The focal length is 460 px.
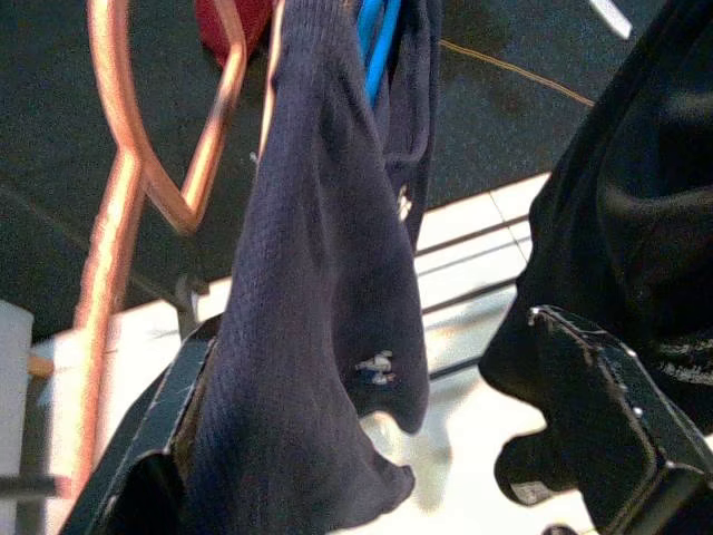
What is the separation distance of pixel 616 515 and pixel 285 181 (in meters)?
0.080

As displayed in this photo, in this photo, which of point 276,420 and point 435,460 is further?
point 435,460

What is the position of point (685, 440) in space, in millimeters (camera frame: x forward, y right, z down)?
(67, 48, 26)

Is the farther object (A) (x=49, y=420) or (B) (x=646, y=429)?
(A) (x=49, y=420)

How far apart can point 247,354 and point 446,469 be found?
79.5 cm

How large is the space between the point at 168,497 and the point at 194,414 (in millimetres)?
12

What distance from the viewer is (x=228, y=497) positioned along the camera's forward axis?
7.0 centimetres

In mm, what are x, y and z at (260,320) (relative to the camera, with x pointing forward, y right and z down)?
(75, -17, 9)

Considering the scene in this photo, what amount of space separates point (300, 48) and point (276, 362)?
0.190 ft

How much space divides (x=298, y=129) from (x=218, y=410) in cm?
5.0

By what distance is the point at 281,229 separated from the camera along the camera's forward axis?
8.2cm

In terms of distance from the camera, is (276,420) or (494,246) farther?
(494,246)

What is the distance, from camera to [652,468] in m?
0.066

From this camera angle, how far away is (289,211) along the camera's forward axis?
0.082 m

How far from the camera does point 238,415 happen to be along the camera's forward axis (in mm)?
71

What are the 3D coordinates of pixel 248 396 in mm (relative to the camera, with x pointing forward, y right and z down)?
(72, -18, 21)

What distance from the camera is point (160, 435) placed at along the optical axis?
6.6cm

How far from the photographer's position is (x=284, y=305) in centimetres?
8.2

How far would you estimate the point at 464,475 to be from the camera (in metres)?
0.770

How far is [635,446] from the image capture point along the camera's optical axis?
7.0cm

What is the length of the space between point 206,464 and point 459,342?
810mm
